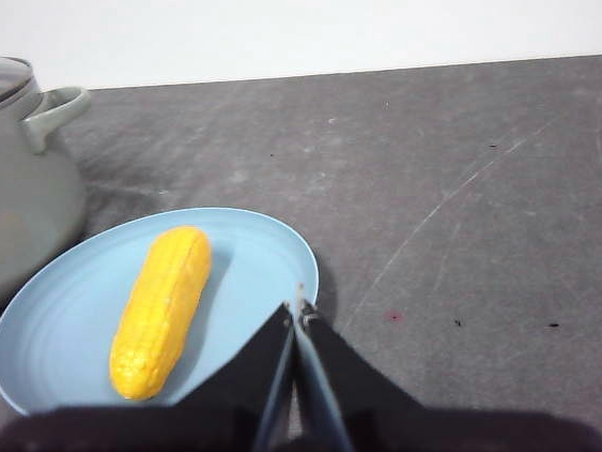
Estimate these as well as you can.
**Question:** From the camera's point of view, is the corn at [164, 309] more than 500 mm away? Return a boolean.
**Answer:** False

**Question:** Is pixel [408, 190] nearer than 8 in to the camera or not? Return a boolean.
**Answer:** False

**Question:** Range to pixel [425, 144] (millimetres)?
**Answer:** 502 mm

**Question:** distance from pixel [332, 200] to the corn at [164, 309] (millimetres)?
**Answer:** 199 mm

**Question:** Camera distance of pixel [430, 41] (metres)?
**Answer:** 0.702 m

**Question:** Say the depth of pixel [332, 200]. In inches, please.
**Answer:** 16.9 in

